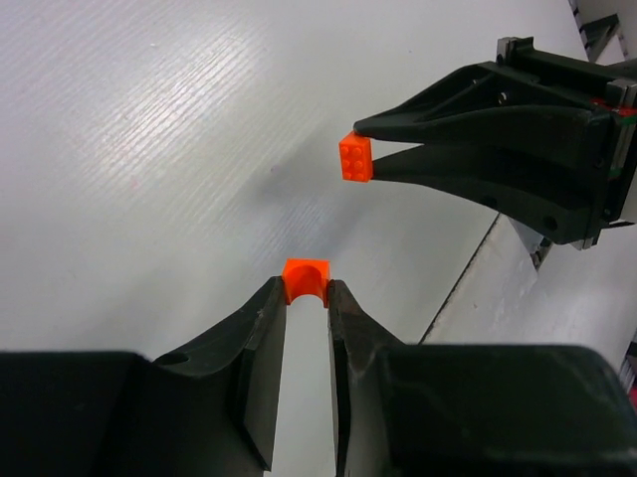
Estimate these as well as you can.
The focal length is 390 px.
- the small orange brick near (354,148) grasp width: 1.8 cm
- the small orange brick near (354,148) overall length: 2.8 cm
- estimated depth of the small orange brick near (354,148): 21.6 cm
